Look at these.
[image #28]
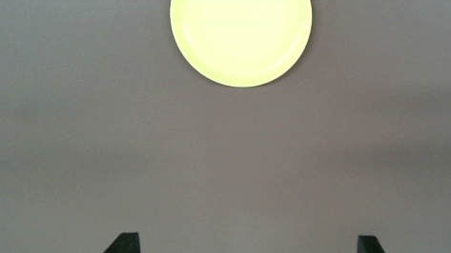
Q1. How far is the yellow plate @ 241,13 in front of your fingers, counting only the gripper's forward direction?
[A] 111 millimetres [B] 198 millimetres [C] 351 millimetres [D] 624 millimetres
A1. [C]

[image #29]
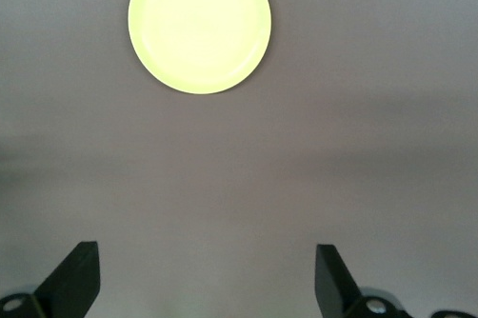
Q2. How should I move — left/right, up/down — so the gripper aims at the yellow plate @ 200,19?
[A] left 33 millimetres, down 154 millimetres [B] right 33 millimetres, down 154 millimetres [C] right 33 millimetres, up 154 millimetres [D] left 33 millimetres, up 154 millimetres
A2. [D]

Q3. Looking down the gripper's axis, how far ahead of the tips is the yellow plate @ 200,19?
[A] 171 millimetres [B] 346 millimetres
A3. [B]

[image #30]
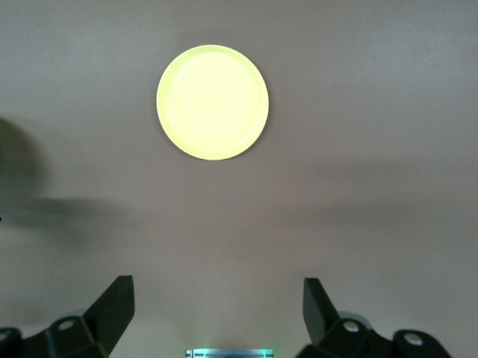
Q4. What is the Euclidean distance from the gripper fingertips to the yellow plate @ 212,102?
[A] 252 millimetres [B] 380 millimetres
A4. [B]

